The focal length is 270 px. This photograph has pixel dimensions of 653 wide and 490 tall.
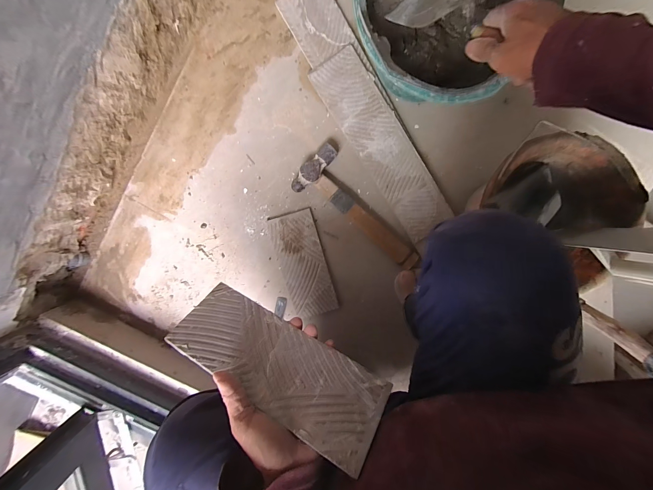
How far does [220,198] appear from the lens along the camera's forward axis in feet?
1.86

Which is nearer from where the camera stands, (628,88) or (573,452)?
(573,452)

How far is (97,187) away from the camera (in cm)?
52.1

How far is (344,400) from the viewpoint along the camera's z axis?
29.6 centimetres

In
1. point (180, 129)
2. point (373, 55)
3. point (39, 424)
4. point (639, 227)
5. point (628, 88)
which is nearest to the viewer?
point (628, 88)

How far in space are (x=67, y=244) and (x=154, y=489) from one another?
1.587 ft

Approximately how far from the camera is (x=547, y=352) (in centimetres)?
22.8

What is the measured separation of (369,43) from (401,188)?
0.843 ft

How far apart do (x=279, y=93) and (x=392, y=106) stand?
22.2cm

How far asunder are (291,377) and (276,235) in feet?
1.05

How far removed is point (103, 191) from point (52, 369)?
32.7 centimetres

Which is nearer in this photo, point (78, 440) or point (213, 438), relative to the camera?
point (213, 438)

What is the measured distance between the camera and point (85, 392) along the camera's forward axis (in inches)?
18.94

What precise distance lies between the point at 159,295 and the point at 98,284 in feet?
0.41

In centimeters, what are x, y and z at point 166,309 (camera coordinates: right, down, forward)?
(-35.2, 14.2, 60.2)

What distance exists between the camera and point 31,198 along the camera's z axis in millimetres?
388

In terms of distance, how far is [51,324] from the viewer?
504 millimetres

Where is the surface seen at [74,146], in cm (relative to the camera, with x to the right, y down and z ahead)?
(-39.6, -15.5, 43.2)

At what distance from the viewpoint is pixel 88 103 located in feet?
1.38

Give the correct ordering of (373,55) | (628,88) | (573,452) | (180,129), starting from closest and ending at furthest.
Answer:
1. (573,452)
2. (628,88)
3. (373,55)
4. (180,129)

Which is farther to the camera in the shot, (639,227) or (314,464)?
(639,227)

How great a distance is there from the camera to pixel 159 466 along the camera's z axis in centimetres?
26.3

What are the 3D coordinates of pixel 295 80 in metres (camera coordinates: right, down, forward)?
(-0.060, -0.321, 0.536)
